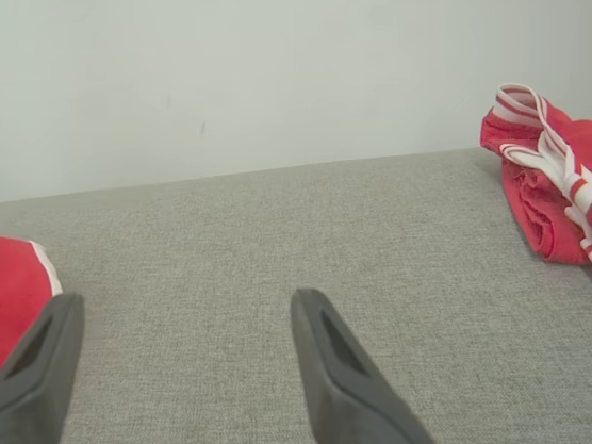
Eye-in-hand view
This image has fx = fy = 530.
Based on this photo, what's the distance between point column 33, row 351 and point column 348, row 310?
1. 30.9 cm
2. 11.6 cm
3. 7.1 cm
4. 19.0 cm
4. 19.0 cm
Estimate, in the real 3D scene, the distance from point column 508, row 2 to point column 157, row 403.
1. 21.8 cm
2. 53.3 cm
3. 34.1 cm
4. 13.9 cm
2. 53.3 cm
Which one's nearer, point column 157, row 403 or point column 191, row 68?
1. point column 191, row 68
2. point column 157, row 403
2. point column 157, row 403
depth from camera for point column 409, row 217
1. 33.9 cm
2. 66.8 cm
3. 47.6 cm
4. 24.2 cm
1. 33.9 cm
